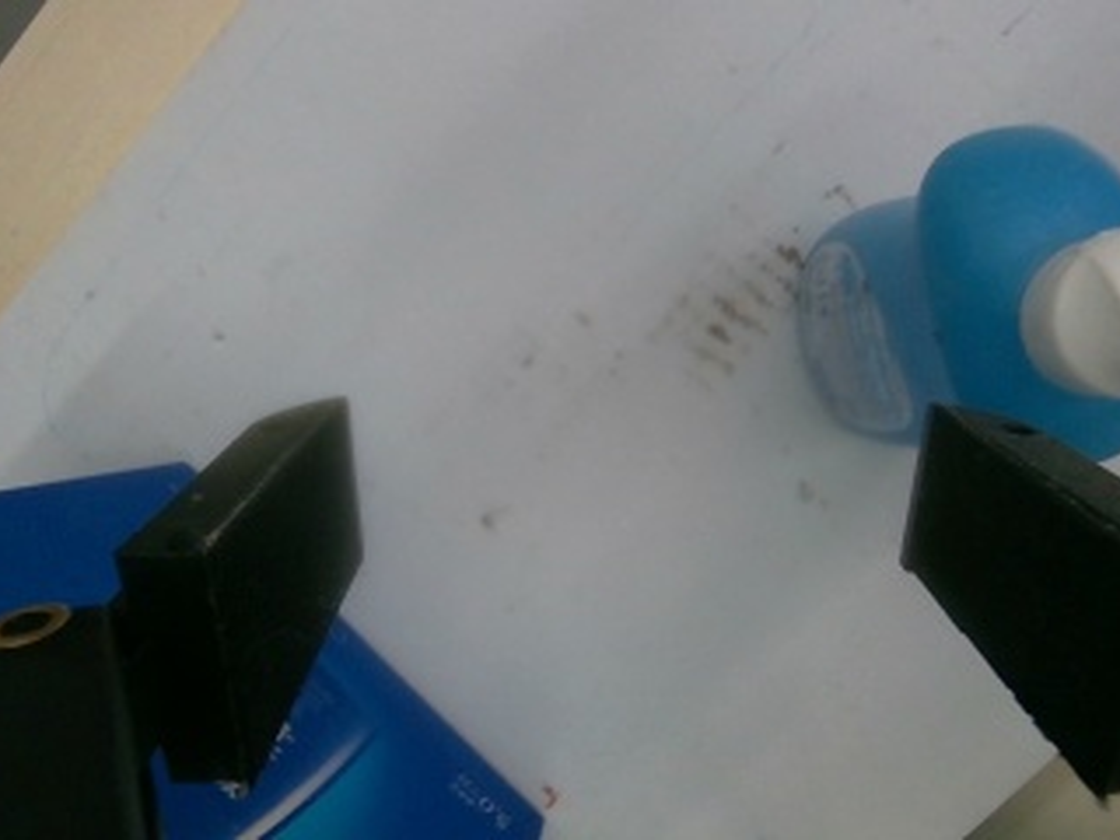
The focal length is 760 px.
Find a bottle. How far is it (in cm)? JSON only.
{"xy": [1002, 295], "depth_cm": 16.5}
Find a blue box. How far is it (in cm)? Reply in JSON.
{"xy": [372, 775], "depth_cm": 30.3}
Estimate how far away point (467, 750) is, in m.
0.36
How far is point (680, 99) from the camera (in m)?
0.33
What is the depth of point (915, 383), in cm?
21.0
